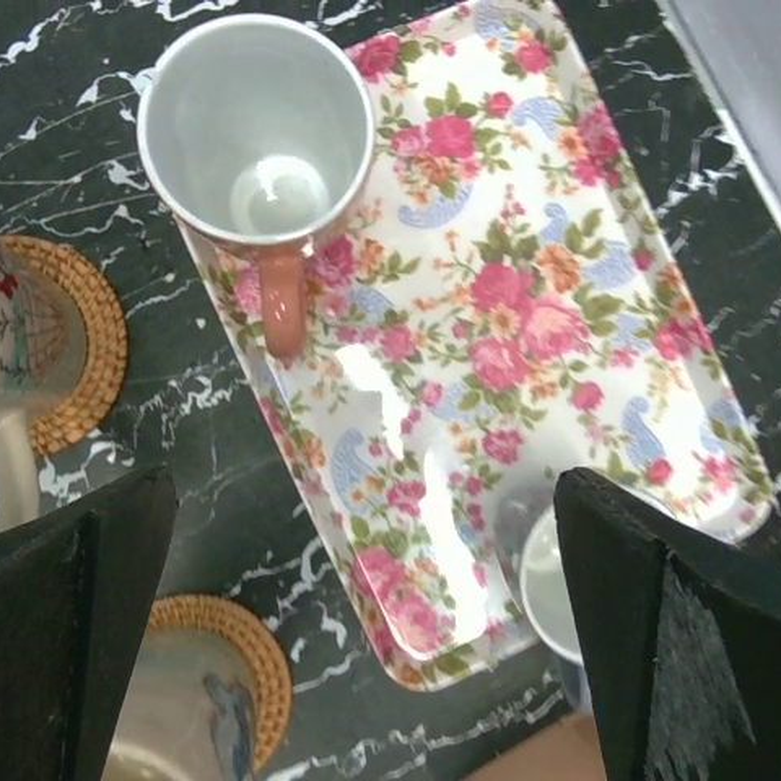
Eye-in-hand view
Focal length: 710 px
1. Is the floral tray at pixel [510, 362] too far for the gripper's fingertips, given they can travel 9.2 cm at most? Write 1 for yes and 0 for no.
1
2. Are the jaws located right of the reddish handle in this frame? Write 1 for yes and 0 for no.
1
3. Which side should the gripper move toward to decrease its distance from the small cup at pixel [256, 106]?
left
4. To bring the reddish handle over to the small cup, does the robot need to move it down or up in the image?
up
